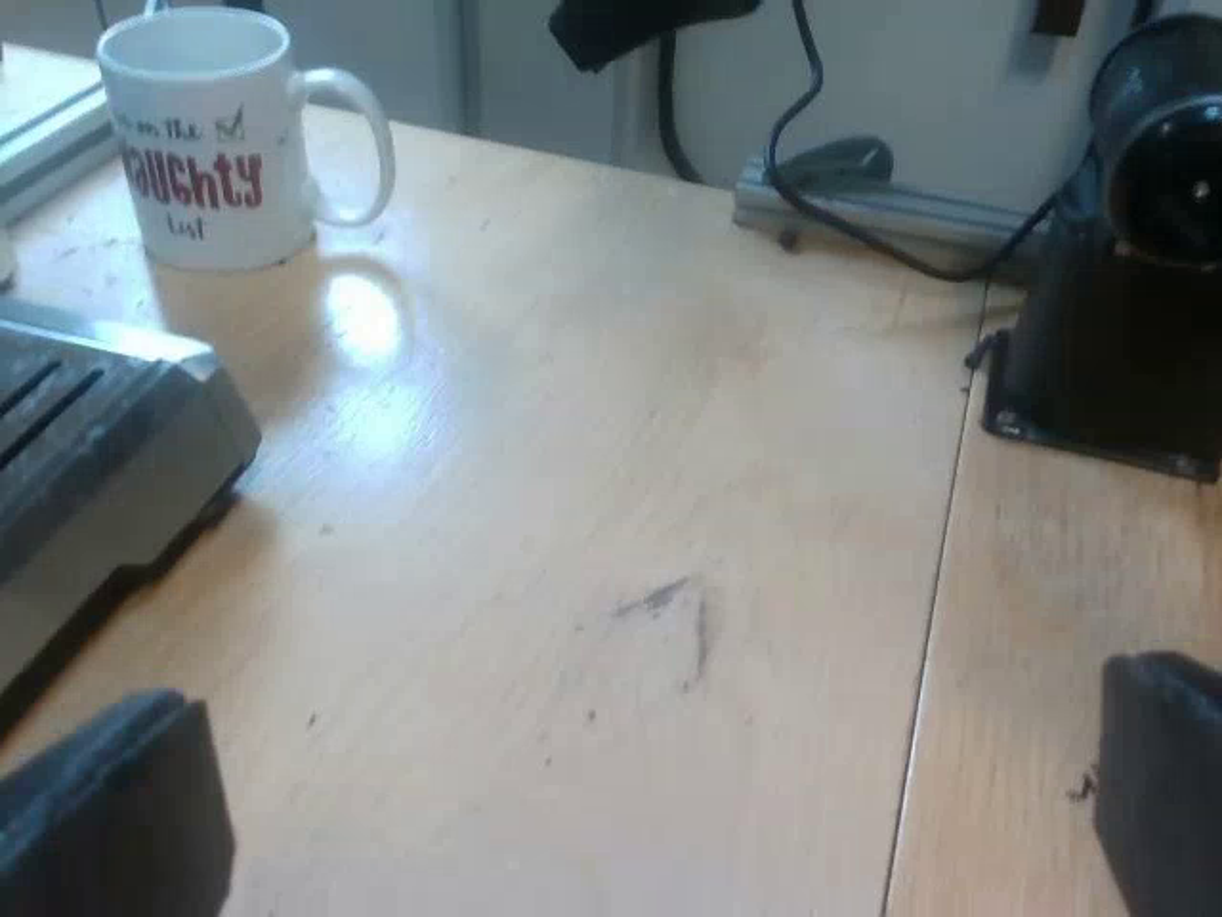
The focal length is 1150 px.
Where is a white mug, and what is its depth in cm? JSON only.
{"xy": [207, 138], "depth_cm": 50.2}
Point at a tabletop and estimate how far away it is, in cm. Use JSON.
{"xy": [936, 574], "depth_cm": 41.2}
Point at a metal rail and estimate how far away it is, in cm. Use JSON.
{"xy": [898, 207], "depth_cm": 58.8}
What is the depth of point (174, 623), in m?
0.375
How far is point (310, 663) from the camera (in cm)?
36.5
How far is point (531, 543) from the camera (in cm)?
41.3
